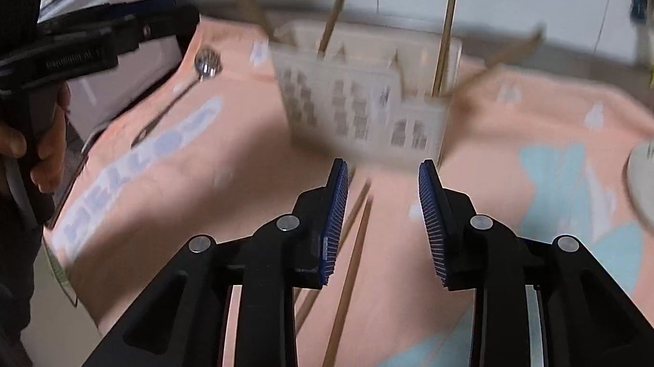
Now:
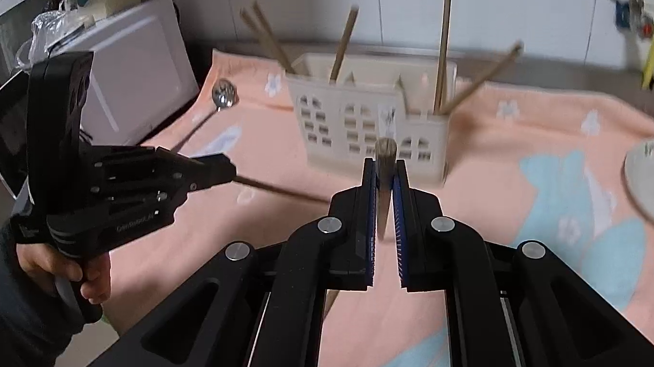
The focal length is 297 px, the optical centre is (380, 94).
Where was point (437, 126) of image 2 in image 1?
[436, 110]
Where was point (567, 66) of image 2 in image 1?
[576, 54]
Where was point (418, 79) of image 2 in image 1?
[417, 56]
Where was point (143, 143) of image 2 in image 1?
[121, 117]
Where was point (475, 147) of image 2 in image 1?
[472, 133]
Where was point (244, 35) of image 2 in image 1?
[228, 0]
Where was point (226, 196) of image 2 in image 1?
[204, 178]
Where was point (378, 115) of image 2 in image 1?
[371, 94]
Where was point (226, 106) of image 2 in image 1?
[209, 76]
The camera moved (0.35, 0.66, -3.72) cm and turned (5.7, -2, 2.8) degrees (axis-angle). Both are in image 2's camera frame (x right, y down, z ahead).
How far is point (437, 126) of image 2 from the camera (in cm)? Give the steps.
Match in image 1: (436, 110)
Lens distortion: small
Corrected for the turn = (436, 110) rotated by (-5.7, 2, -2.8) degrees = (449, 137)
Parallax in x = 449 - 437 = 12 px
Pixels from centre = 449 - 380 = 69 px
Depth = (focal length * move right - pixels from centre * move ahead) / parallax = (297 * 0.35 - 69 * (-3.72)) / 12 = (103.95 - (-256.68)) / 12 = 360.63 / 12 = 30.1 cm
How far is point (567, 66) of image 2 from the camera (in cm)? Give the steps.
Match in image 1: (576, 54)
Lens distortion: too large to triangulate
Depth by eye ≈ 37.3 cm
